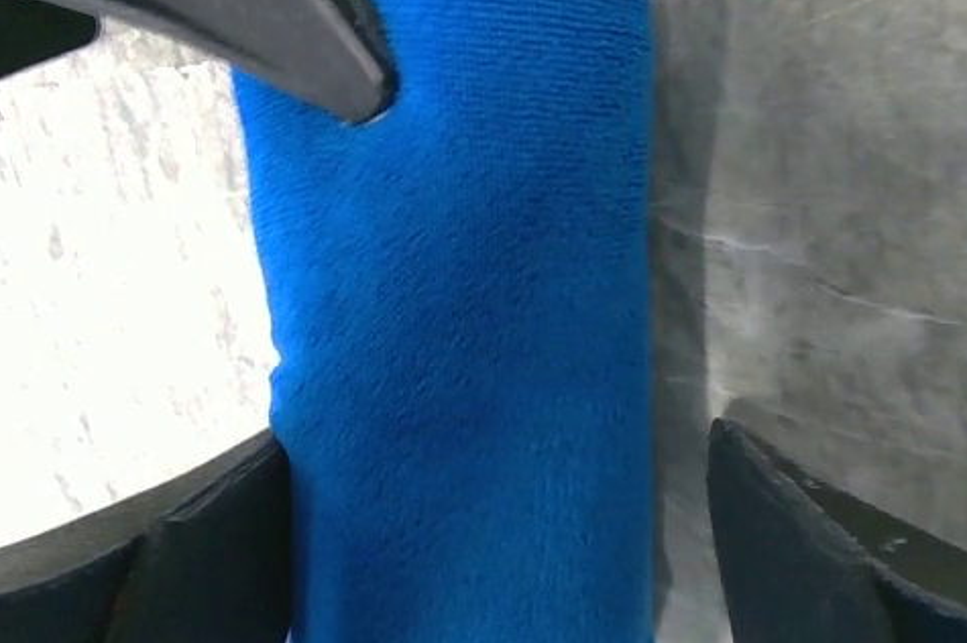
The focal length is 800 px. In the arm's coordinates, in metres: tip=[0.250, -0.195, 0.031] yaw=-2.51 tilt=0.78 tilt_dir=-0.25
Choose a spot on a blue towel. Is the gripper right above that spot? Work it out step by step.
Blue towel: at (452, 243)
Going straight down, the gripper lands at: (515, 433)
Error right in the picture ≈ 0.005 m, ignoring height (the point only appears left of the landing spot because of the viewpoint)
Error up in the picture ≈ 0.040 m
Picture right, in the arm's axes = (cos(yaw), sin(yaw)) = (cos(-2.51), sin(-2.51)) = (-0.807, -0.590)
Picture up, in the arm's axes = (-sin(yaw), cos(yaw)) = (0.590, -0.807)
Move = error right × picture right + error up × picture up = 0.005 × (-0.807, -0.590) + 0.040 × (0.590, -0.807) = (0.020, -0.035) m
Target = tip + move = (0.250, -0.195) + (0.020, -0.035) = (0.270, -0.230) m
Distance to move = √(0.020² + (-0.035)²) = 0.040 m
Lined up (within 0.02 m)? 0.040 ≥ 0.02, so no
